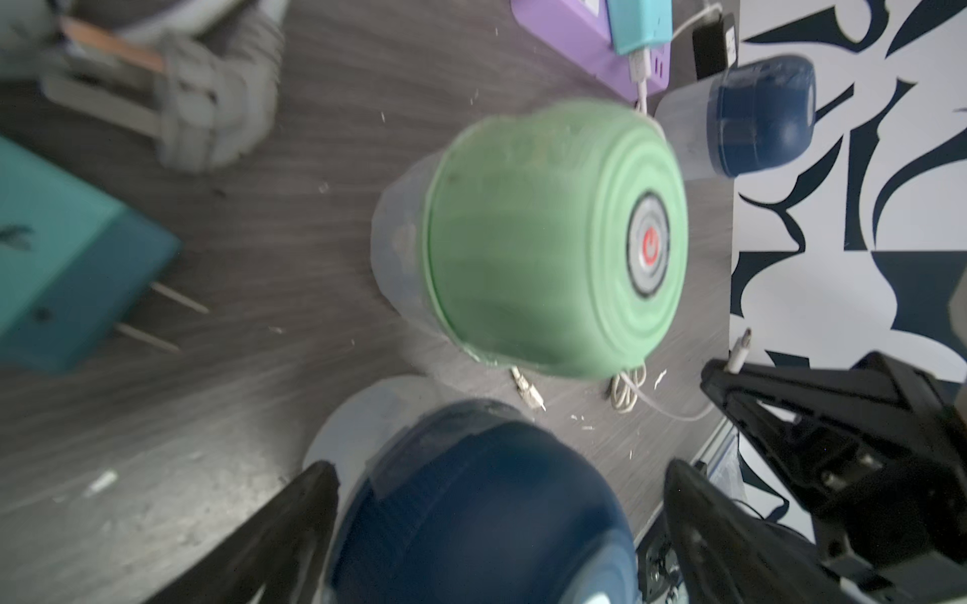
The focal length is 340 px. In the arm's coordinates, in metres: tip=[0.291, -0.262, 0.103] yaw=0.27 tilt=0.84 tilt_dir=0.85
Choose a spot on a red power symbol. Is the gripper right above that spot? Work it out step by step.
Red power symbol: at (649, 246)
Spot straight below the gripper: (493, 481)
Gap right in the image ≈ 0.033 m
Gap up in the image ≈ 0.062 m
Image right, in the arm's axes = (cos(yaw), sin(yaw)) = (cos(0.27), sin(0.27)) = (0.964, 0.267)
Image up, in the arm's axes = (-sin(yaw), cos(yaw)) = (-0.267, 0.964)
Move = gap right × image right + gap up × image up = 0.033 × (0.964, 0.267) + 0.062 × (-0.267, 0.964) = (0.015, 0.069) m
Goal = tip + move = (0.291, -0.262) + (0.015, 0.069) = (0.306, -0.193) m
Distance to move = √(0.015² + 0.069²) = 0.071 m
Lined up (within 0.02 m)? 0.071 ≥ 0.02, so no
